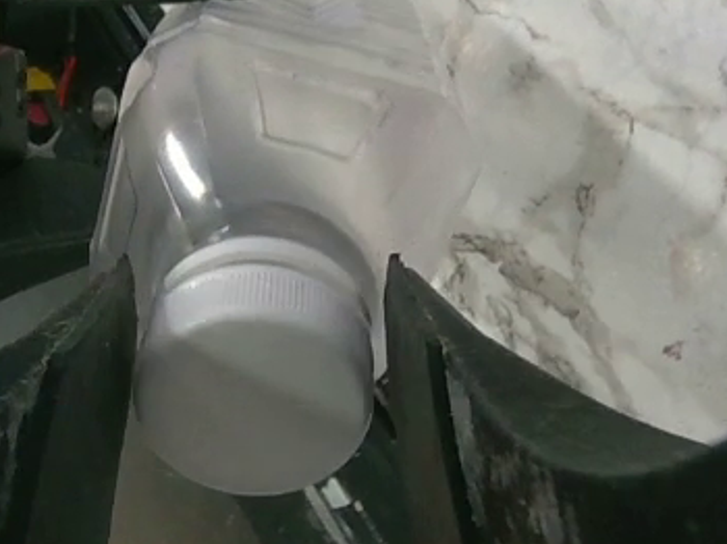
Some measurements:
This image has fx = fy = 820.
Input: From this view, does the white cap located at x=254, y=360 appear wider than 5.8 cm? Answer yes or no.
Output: No.
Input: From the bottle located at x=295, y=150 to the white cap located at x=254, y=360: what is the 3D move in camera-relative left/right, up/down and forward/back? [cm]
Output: Left by 0.7 cm, then down by 3.4 cm, then back by 3.0 cm.
